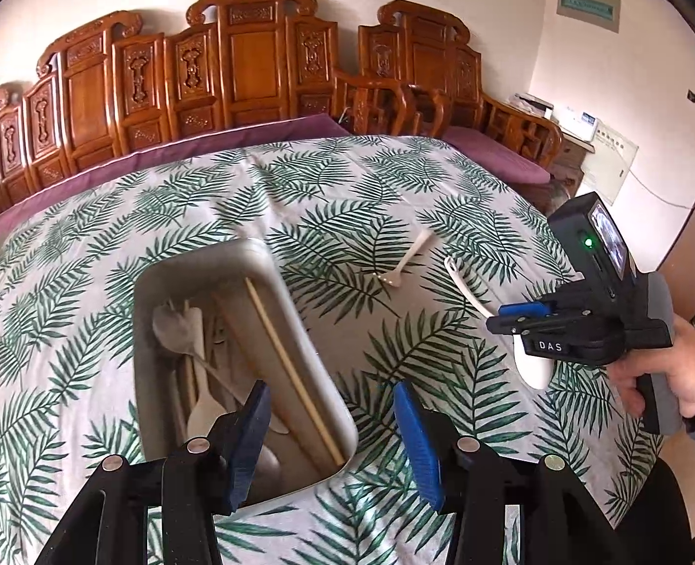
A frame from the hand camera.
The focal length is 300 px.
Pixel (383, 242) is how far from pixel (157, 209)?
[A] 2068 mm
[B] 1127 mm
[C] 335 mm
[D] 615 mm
[C] 335 mm
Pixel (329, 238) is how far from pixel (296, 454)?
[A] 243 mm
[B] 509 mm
[A] 243 mm
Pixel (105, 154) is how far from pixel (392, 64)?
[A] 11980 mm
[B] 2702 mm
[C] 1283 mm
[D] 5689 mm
[C] 1283 mm
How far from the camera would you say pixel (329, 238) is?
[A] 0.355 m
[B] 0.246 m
[A] 0.355 m
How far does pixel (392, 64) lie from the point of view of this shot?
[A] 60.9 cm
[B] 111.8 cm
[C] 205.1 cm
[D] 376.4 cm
[B] 111.8 cm
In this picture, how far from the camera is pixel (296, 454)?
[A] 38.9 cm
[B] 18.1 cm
[B] 18.1 cm
